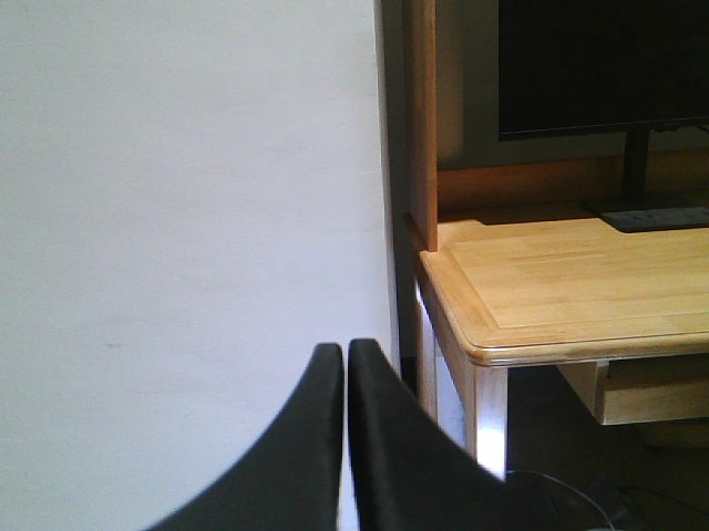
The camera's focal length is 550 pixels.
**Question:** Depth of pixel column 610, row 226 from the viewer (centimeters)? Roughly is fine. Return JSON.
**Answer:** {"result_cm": 91}

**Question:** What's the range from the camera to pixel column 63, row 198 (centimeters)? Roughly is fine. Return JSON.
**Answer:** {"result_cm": 81}

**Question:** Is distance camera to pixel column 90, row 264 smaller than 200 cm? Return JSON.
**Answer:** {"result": true}

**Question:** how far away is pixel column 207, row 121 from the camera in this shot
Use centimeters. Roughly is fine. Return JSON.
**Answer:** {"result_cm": 78}

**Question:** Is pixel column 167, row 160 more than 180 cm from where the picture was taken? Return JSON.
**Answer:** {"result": false}

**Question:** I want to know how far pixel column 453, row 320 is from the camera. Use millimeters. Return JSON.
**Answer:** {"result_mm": 643}

